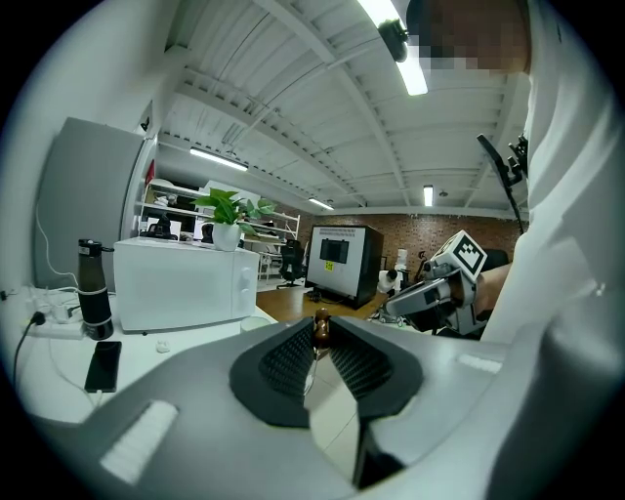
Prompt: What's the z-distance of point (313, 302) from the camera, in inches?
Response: 33.7

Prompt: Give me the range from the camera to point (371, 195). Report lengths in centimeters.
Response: 406.1

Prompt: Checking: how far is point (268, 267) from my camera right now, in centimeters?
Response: 345.0

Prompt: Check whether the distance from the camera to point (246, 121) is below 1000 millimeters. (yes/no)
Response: no

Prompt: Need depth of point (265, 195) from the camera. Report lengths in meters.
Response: 4.085

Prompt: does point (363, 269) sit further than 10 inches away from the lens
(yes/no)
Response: yes

